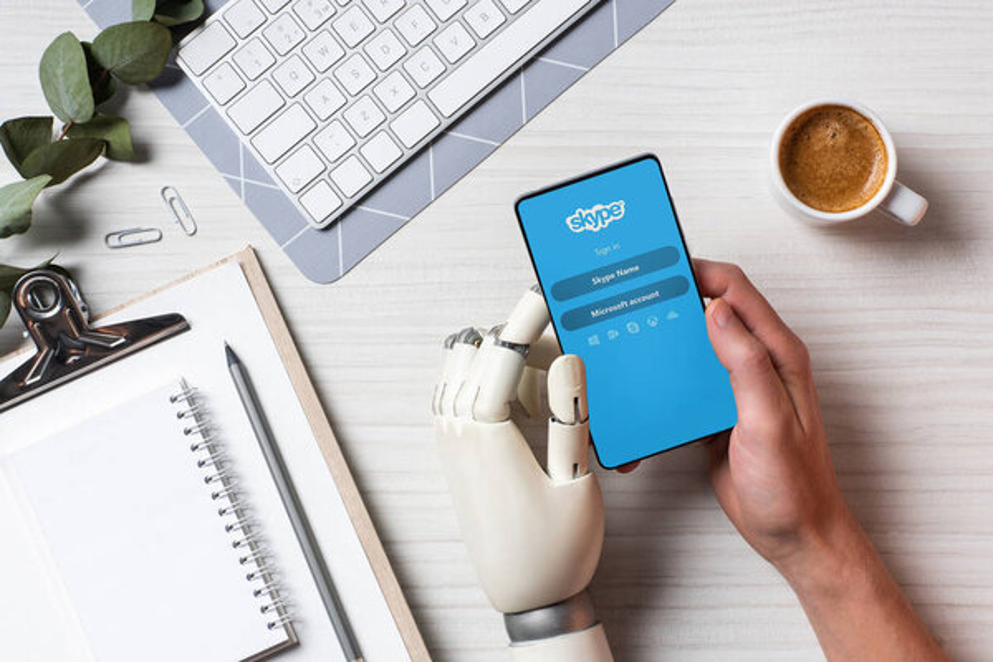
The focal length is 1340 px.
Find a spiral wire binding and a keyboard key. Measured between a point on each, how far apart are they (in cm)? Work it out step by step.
Spiral wire binding: pixel (232, 508), depth ≈ 67.9 cm
Keyboard key: pixel (283, 133), depth ≈ 68.9 cm
Offset across the image ≈ 19.4 cm
Depth offset = 68.9 - 67.9 = 1.0 cm
Total distance = √(offset across the image² + depth offset²) = √(19.4² + 1.0²) = 19.4 cm
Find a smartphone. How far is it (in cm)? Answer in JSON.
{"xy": [629, 310], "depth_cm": 64.9}
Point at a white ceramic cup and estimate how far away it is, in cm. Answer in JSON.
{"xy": [882, 197], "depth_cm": 65.6}
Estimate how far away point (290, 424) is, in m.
0.686
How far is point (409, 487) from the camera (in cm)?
69.1
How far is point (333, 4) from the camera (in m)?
0.691
